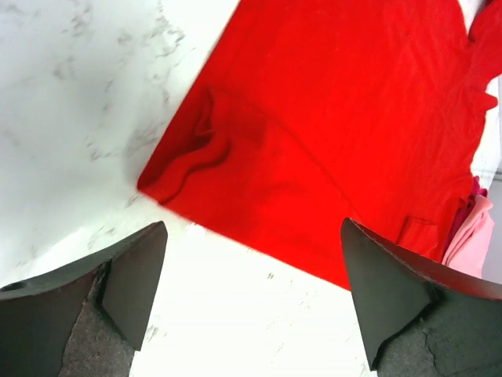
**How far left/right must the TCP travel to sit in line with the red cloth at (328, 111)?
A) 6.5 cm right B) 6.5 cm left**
A

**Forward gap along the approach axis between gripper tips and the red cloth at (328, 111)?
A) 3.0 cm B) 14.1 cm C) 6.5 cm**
B

